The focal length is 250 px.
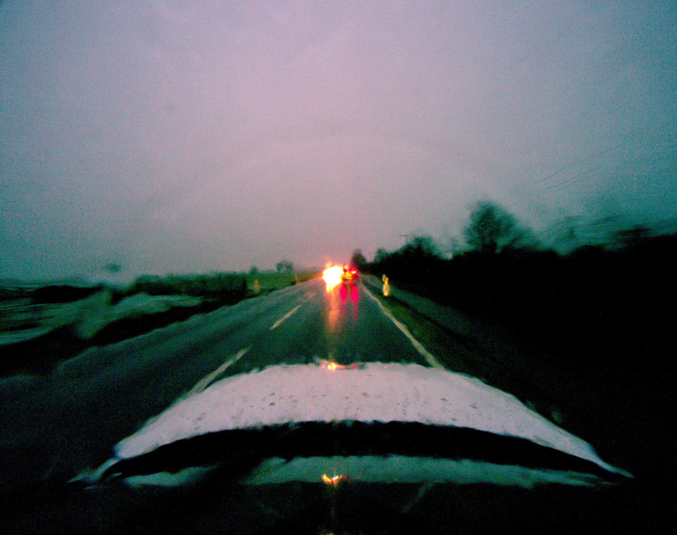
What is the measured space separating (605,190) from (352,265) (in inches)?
767

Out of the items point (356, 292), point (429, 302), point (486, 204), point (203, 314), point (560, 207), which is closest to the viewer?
point (560, 207)

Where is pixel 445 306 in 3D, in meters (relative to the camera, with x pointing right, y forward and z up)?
(4.41, 10.93, -1.71)

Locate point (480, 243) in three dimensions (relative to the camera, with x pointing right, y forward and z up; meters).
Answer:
(10.07, 18.62, 1.66)

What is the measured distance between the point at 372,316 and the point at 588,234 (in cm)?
569

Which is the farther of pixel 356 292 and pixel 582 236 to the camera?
pixel 356 292

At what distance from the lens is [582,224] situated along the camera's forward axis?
590cm

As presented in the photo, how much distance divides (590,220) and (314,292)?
12.9 meters

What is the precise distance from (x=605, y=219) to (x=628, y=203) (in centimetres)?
113

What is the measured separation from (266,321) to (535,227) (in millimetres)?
8984

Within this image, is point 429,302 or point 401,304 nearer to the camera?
point 401,304

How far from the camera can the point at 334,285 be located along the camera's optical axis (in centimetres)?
2440

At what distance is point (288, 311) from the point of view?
8878 millimetres

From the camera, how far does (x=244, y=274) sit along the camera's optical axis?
81.1ft

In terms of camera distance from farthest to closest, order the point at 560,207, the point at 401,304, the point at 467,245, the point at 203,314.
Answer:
the point at 467,245 > the point at 401,304 > the point at 203,314 > the point at 560,207

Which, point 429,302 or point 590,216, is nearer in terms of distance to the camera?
point 590,216

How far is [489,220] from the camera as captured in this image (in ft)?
55.8

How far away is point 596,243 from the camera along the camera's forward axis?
5.94 m

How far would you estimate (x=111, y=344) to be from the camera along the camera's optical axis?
6.21m

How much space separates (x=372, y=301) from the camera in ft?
39.0

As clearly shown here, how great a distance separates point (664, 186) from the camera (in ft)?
16.6

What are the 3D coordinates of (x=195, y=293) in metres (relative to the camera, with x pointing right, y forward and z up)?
(-17.13, 29.40, -3.11)

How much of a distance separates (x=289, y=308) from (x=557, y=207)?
30.9 feet
